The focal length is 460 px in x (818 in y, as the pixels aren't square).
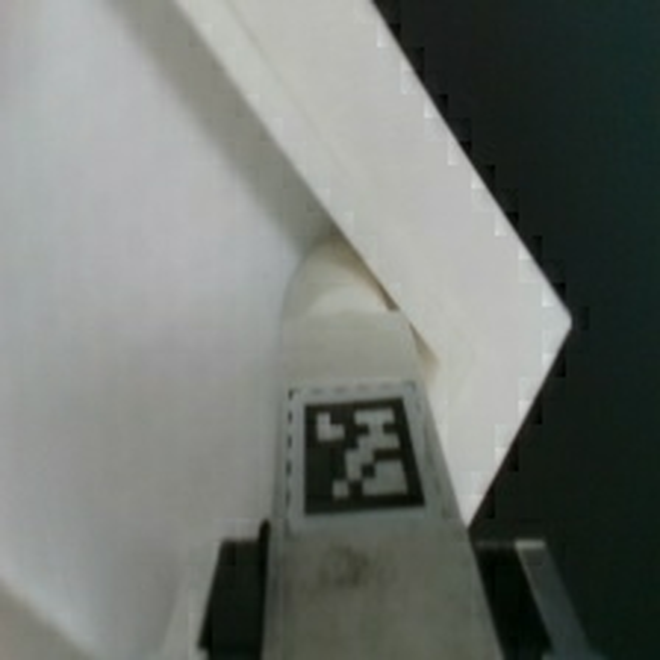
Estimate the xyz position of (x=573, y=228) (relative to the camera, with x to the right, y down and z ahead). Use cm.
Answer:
(7.9, -1.8, 15.5)

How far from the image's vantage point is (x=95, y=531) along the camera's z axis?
158 millimetres

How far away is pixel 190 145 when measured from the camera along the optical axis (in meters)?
0.136

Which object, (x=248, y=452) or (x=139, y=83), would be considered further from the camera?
(x=248, y=452)

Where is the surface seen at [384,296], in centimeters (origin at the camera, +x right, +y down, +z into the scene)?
(1.3, -0.4, 12.5)

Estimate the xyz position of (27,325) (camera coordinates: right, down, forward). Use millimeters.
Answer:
(-93, 0, 142)

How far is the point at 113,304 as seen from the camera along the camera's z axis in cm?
14.3

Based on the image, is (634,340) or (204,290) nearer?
(204,290)

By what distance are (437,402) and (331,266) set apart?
1.44 inches

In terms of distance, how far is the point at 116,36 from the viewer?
0.420 ft

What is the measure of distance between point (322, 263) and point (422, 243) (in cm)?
3.0

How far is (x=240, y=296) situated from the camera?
14.6cm

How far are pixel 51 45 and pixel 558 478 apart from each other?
0.184 m

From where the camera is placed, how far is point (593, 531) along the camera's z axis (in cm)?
18.2

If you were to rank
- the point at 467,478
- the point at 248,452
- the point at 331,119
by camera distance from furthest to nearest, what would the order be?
the point at 248,452 → the point at 467,478 → the point at 331,119

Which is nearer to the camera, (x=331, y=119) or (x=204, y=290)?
(x=331, y=119)

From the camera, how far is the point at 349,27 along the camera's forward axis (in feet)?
0.352

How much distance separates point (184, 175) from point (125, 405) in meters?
0.047

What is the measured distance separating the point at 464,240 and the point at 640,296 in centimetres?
8.4

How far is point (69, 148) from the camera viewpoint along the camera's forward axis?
132mm

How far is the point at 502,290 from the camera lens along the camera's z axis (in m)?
0.125

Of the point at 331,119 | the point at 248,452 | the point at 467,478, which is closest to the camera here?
the point at 331,119
